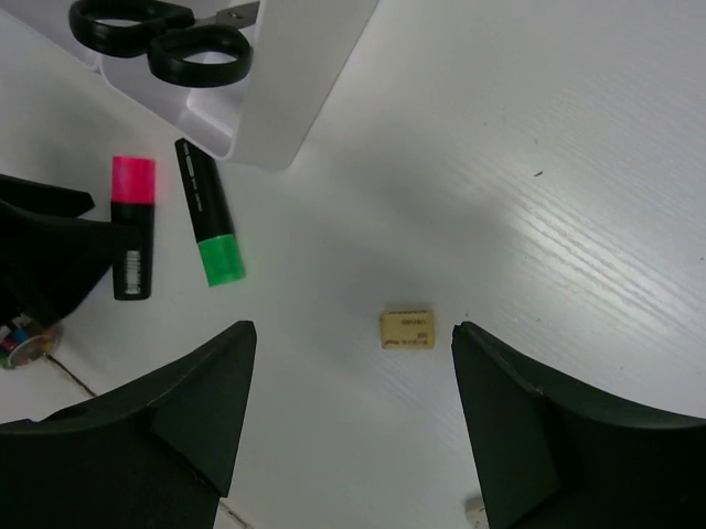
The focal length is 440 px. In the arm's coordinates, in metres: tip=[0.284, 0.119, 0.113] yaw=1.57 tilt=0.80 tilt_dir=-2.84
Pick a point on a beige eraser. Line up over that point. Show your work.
Beige eraser: pixel (403, 330)
Where the gripper would land: (415, 283)
Offset right in the image ≈ -0.005 m
Offset up in the image ≈ -0.028 m
Image right, in the arm's axes = (cos(yaw), sin(yaw)) = (cos(1.57), sin(1.57)) = (0.001, 1.000)
Image up, in the arm's axes = (-sin(yaw), cos(yaw)) = (-1.000, 0.001)
Move = offset right · image right + offset up · image up = -0.005 · (0.001, 1.000) + (-0.028) · (-1.000, 0.001) = (0.028, -0.005) m
Goal = tip + move = (0.284, 0.119) + (0.028, -0.005) = (0.312, 0.114) m
Distance to move = √(0.028² + (-0.005)²) = 0.028 m
Lined up to begin with (within 0.02 m)? 0.028 ≥ 0.02, so no
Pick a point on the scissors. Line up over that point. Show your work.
Scissors: pixel (166, 32)
Where the gripper would land: (415, 283)
Offset right in the image ≈ -0.072 m
Offset up in the image ≈ 0.108 m
Image right, in the arm's axes = (cos(yaw), sin(yaw)) = (cos(1.57), sin(1.57)) = (0.001, 1.000)
Image up, in the arm's axes = (-sin(yaw), cos(yaw)) = (-1.000, 0.001)
Move = offset right · image right + offset up · image up = -0.072 · (0.001, 1.000) + 0.108 · (-1.000, 0.001) = (-0.108, -0.072) m
Goal = tip + move = (0.284, 0.119) + (-0.108, -0.072) = (0.176, 0.047) m
Distance to move = √((-0.108)² + (-0.072)²) = 0.130 m
Lined up to begin with (within 0.02 m)? 0.130 ≥ 0.02, so no
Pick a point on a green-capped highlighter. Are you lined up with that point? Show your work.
Green-capped highlighter: pixel (212, 223)
Where the gripper would land: (415, 283)
Offset right in the image ≈ -0.135 m
Offset up in the image ≈ 0.038 m
Image right, in the arm's axes = (cos(yaw), sin(yaw)) = (cos(1.57), sin(1.57)) = (0.001, 1.000)
Image up, in the arm's axes = (-sin(yaw), cos(yaw)) = (-1.000, 0.001)
Move = offset right · image right + offset up · image up = -0.135 · (0.001, 1.000) + 0.038 · (-1.000, 0.001) = (-0.038, -0.135) m
Goal = tip + move = (0.284, 0.119) + (-0.038, -0.135) = (0.246, -0.016) m
Distance to move = √((-0.038)² + (-0.135)²) = 0.140 m
Lined up (within 0.02 m)? 0.140 ≥ 0.02, so no
